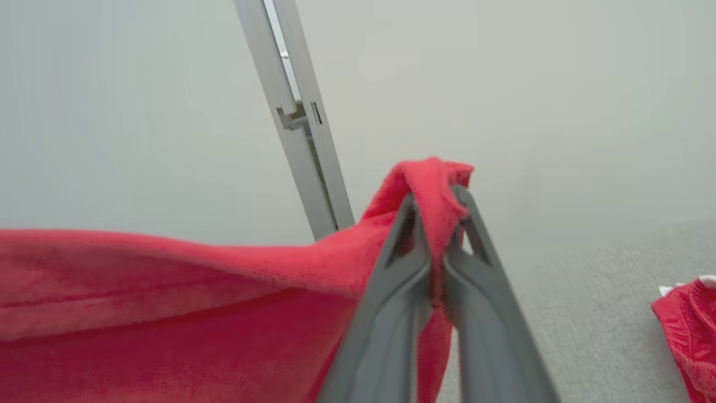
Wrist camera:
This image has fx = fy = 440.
Input: Is it the case that the spot at pixel (334, 123) is closer to the camera than the spot at pixel (560, 63)? Return JSON.
Output: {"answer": false}
Input: What's the distance from my viewpoint to the spot at pixel (52, 194), in centimetres? Return JSON.
Output: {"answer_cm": 78.4}
Input: Which has the larger depth value, the spot at pixel (478, 73) or the spot at pixel (242, 234)? Return JSON.
Output: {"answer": "spot at pixel (242, 234)"}
Input: Would the spot at pixel (527, 136) be more than 30 centimetres from the camera in this shot? Return JSON.
Output: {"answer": true}
Input: Could you tell me how far apart the spot at pixel (527, 136) and the spot at pixel (242, 234) really are, in centimetres? Return JSON.
Output: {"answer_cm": 49.4}
Input: The spot at pixel (237, 120) is how far from the camera, in centimetres? Return JSON.
Output: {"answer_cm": 68.5}
